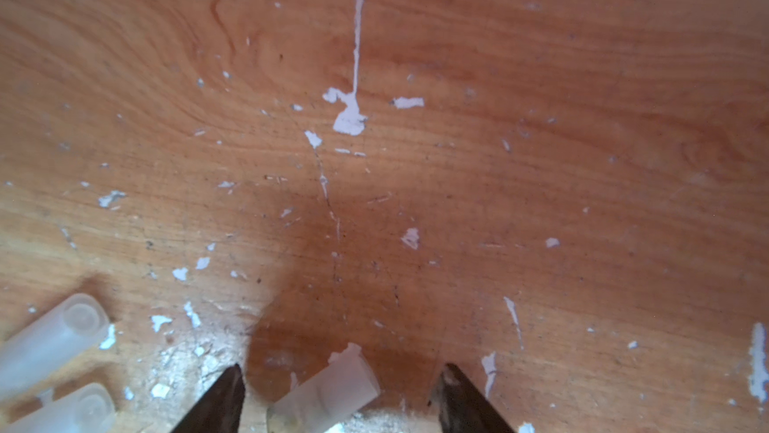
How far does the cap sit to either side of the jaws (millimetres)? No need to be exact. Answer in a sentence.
The left-right offset of the cap with respect to the end effector is 6 mm to the left.

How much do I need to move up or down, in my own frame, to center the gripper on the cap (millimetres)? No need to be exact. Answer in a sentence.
The up/down move of the end effector in its own frame that lines it up with the cap is 16 mm down.

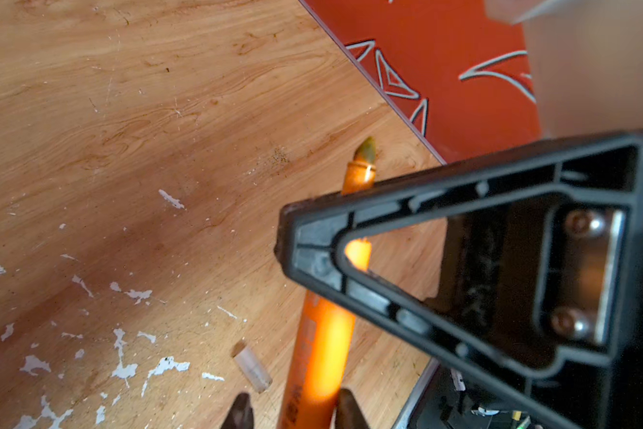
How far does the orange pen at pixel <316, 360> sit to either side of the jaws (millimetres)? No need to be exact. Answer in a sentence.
The left-right offset of the orange pen at pixel <316, 360> with respect to the end effector is 8 mm to the right.

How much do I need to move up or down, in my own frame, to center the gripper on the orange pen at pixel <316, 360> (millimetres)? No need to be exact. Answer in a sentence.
The up/down move of the end effector in its own frame that lines it up with the orange pen at pixel <316, 360> is 21 mm up.

